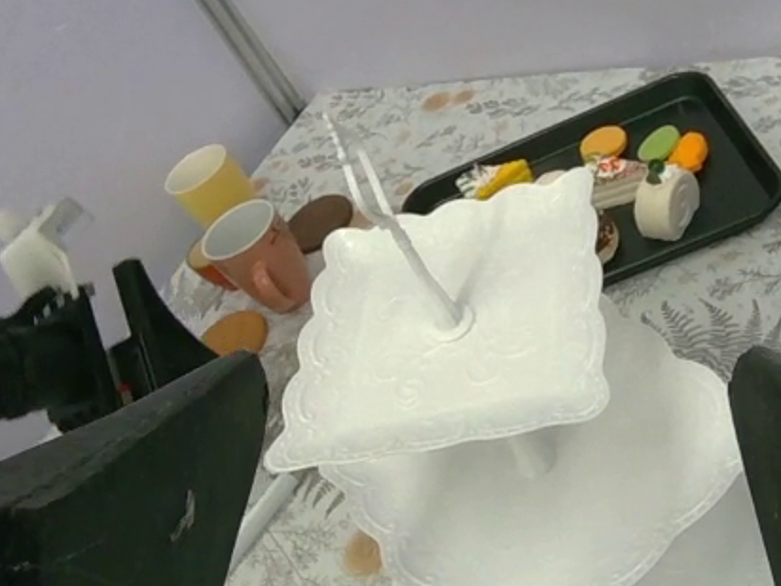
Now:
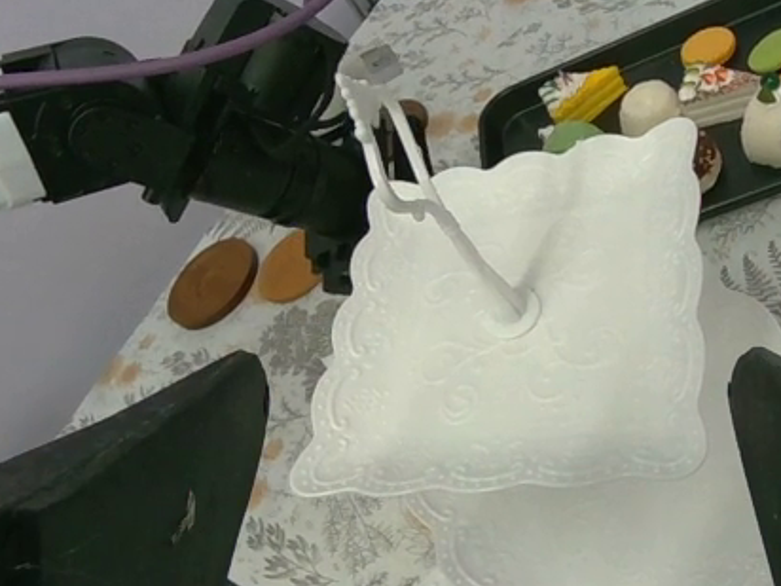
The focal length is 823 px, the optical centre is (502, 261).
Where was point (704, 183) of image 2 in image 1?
[604, 254]
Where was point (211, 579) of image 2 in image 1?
on the gripper
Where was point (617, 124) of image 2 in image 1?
hidden
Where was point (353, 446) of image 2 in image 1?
[319, 433]
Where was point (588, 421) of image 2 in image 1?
[516, 393]
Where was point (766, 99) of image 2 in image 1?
[653, 181]
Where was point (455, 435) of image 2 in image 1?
[407, 417]
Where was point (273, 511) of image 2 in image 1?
hidden
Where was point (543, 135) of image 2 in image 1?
hidden
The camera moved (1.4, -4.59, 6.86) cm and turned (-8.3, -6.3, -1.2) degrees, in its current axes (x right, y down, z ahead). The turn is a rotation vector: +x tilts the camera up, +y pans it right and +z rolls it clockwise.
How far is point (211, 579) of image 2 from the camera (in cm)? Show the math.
In image 1: it moves with the camera, so can't triangulate
Estimated depth ~ 11.8 cm
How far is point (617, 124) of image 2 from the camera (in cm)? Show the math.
In image 1: hidden, so can't triangulate
Estimated depth ~ 72.4 cm
